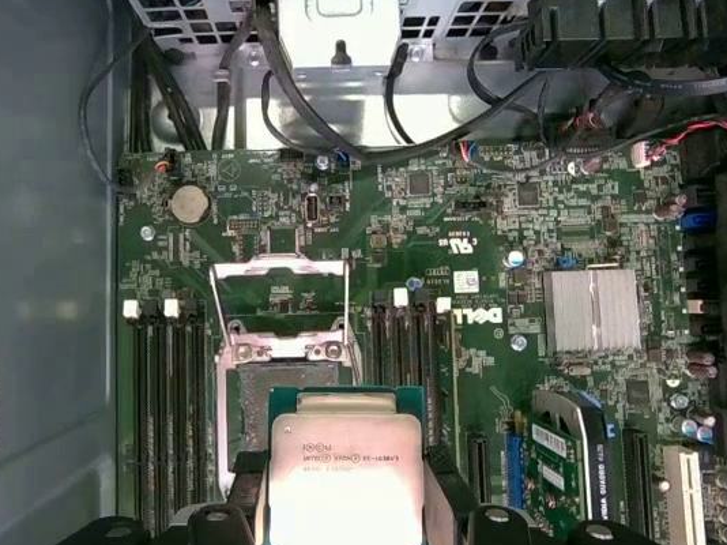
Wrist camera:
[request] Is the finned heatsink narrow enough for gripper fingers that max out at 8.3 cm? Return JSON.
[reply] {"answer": true}
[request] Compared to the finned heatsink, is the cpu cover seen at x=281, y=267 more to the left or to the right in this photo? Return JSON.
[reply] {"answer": "left"}
